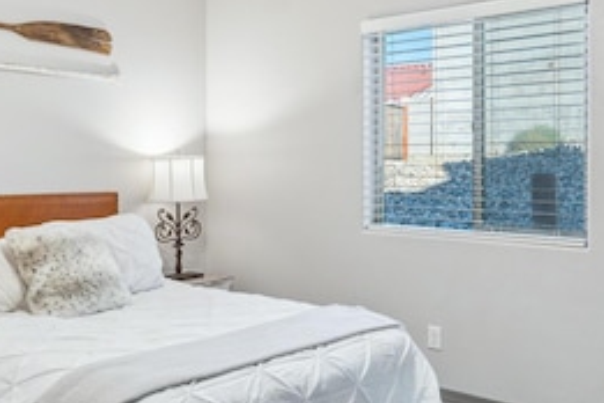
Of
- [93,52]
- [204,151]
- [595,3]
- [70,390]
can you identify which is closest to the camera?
[70,390]

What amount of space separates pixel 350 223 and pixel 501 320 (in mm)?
1015

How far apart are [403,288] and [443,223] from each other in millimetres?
426

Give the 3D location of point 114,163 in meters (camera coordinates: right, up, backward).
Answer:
(-1.20, 0.25, -4.44)

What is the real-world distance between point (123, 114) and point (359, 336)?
2.41 metres

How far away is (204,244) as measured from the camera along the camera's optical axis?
16.6ft

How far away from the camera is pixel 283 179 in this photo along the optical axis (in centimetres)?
464

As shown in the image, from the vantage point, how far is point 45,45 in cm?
401

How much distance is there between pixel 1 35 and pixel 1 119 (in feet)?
1.52

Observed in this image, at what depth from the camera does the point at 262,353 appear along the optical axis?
2.44 m

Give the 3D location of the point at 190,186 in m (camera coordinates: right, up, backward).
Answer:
(-0.72, 0.10, -4.47)

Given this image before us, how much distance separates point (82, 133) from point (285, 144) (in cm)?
129

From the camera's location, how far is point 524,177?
3.82 m

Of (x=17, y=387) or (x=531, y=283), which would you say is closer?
(x=17, y=387)

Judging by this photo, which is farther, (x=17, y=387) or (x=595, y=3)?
(x=595, y=3)

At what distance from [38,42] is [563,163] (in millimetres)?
2905

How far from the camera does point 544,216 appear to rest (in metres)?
3.76

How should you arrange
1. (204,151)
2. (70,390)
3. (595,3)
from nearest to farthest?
1. (70,390)
2. (595,3)
3. (204,151)

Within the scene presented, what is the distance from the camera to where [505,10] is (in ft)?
12.2

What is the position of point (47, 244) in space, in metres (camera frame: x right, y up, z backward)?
(-1.20, -0.20, -3.25)

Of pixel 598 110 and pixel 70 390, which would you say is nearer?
pixel 70 390

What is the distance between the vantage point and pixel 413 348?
2970 mm

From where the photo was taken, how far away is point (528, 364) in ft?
12.3
